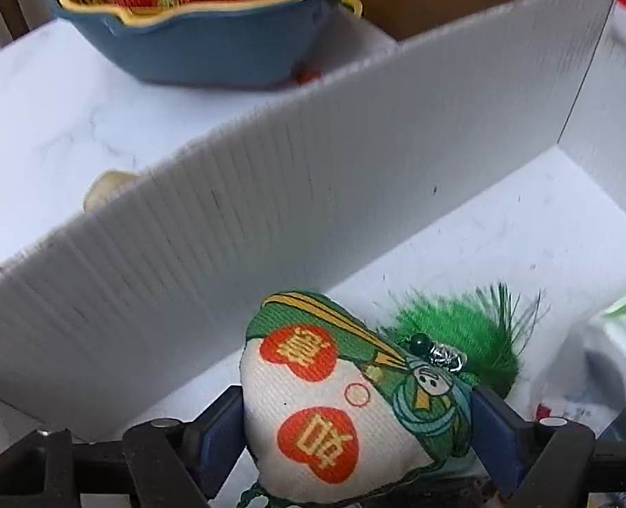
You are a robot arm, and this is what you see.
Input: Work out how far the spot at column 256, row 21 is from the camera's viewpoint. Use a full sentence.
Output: The spot at column 256, row 21 is at a depth of 8.9 inches.
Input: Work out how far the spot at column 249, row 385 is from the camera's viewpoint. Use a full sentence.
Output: The spot at column 249, row 385 is at a depth of 5.4 inches.
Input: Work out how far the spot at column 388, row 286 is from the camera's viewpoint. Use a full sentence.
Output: The spot at column 388, row 286 is at a depth of 8.9 inches.
